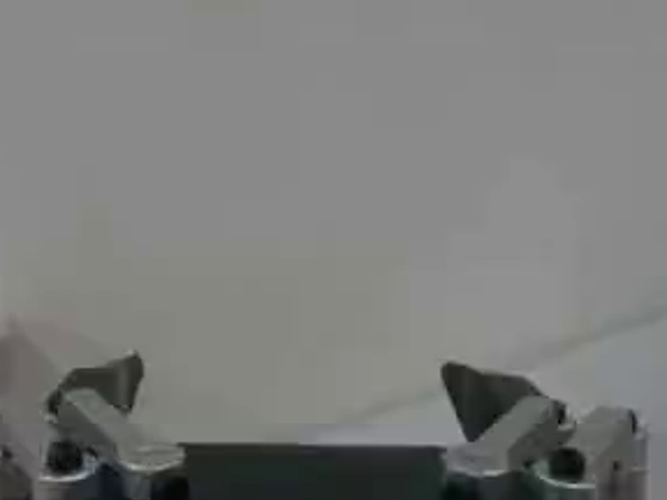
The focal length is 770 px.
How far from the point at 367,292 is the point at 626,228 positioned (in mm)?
227

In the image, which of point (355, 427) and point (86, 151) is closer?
point (86, 151)

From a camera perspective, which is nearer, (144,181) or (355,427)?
(144,181)

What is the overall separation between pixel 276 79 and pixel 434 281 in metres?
0.22

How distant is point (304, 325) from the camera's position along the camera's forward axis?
0.69m

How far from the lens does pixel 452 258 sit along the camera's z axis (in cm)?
67.9

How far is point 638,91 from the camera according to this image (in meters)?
0.64

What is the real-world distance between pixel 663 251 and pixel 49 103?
539 mm

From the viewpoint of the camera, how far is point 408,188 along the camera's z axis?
65.9 centimetres

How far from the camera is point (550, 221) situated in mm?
673

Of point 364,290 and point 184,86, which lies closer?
point 184,86

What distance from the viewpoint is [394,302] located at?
68.9 centimetres

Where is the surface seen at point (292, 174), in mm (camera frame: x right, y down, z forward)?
(-36, -65, 650)

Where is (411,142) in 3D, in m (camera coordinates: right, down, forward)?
(0.064, -0.091, 0.647)

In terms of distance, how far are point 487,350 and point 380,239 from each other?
14.1 cm

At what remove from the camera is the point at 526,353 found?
0.71 m

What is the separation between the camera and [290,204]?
658 mm

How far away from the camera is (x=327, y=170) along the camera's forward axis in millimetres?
650

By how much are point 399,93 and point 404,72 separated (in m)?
0.02

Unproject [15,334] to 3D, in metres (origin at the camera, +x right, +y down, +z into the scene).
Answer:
(-0.291, 0.077, 0.680)

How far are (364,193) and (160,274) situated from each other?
193 mm
